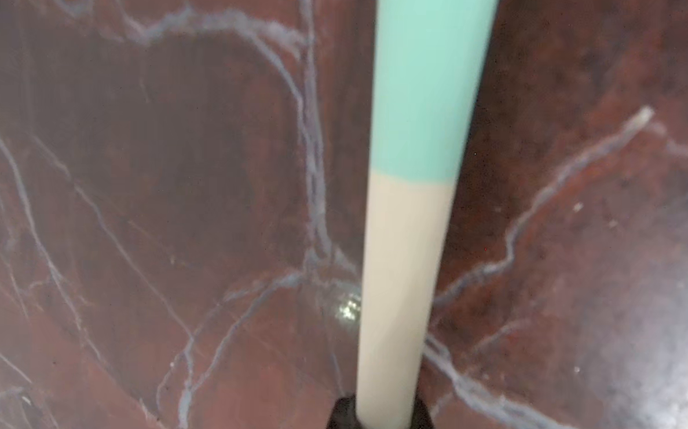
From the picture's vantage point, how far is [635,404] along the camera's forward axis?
74mm

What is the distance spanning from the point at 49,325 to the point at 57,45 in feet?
0.331

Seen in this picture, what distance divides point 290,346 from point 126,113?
0.217 ft

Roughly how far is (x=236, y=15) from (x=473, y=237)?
59mm

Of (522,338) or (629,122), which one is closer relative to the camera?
(629,122)

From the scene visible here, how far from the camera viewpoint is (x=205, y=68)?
80mm

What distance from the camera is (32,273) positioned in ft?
0.461

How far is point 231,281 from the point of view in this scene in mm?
104

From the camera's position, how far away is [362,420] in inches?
3.36

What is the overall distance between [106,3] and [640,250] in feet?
0.363

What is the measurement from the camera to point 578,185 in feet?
0.200

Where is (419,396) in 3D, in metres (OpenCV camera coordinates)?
(0.019, 0.041, 0.095)

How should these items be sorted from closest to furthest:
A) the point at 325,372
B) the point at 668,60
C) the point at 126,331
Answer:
the point at 668,60 < the point at 325,372 < the point at 126,331

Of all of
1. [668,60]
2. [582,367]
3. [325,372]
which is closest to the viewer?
[668,60]

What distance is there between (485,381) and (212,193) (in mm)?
73

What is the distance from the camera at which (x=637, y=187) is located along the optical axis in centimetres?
5.7

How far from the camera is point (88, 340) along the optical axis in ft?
0.477

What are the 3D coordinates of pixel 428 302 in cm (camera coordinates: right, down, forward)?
(1.6, 1.5, 7.0)

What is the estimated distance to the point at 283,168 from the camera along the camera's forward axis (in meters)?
0.083

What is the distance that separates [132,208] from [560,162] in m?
0.102

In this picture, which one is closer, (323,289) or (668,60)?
(668,60)

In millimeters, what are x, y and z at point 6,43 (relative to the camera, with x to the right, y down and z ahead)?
(-81, -39, 100)

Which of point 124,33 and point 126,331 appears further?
point 126,331
